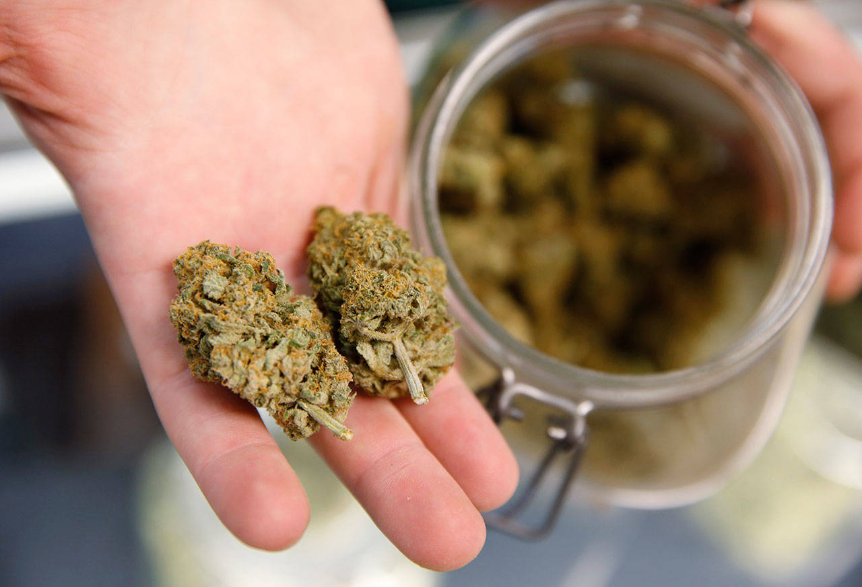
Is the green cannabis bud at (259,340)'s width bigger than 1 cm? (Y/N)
Y

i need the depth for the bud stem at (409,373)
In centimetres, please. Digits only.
16.1

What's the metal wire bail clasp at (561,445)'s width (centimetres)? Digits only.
2.2

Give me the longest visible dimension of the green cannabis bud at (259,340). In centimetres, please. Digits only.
4.7

